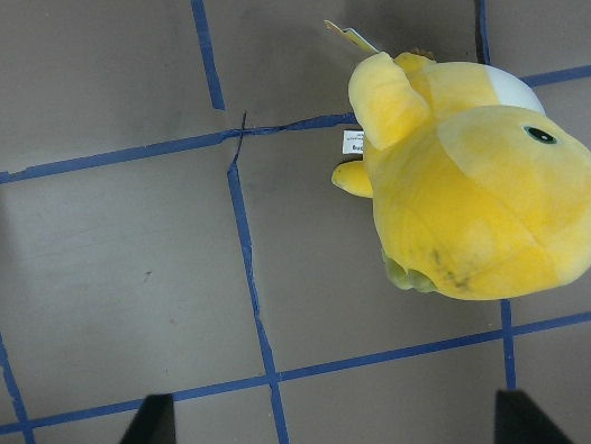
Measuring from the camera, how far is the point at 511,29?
1.487 ft

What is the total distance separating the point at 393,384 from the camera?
1.703ft

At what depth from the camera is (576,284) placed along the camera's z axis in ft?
1.67

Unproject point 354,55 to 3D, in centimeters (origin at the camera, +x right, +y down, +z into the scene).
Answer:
(5.1, -14.3, 44.7)

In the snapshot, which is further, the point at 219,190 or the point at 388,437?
the point at 388,437

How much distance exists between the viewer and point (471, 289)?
0.917 ft

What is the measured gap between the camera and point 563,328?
1.706 feet

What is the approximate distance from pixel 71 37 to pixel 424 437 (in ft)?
1.64

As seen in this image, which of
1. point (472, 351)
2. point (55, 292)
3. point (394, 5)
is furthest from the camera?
point (472, 351)

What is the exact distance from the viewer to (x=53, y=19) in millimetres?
423

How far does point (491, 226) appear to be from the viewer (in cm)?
26.2

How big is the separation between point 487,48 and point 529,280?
264 millimetres

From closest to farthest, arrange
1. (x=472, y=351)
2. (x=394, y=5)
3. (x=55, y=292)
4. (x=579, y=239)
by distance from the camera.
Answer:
1. (x=579, y=239)
2. (x=394, y=5)
3. (x=55, y=292)
4. (x=472, y=351)

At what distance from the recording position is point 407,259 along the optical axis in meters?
0.29

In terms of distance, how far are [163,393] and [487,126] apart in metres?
0.39

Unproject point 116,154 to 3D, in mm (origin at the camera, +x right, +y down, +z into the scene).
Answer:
(-156, -59, 450)

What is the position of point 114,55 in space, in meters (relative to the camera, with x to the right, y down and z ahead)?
(-0.152, -0.139, 0.432)

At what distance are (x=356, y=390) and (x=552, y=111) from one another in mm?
319

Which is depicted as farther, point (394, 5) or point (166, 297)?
point (166, 297)

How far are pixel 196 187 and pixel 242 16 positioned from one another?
0.15 m

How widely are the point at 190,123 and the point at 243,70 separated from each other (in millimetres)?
64

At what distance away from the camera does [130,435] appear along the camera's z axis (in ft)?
0.40

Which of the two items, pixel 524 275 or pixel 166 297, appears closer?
pixel 524 275
